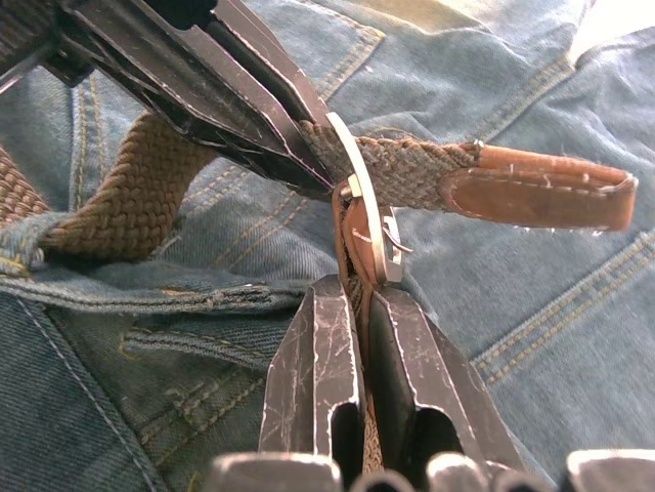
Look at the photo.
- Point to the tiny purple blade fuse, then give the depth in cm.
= Not in frame.
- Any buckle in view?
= Yes.
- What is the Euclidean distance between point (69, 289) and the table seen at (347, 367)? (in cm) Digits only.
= No table in view.
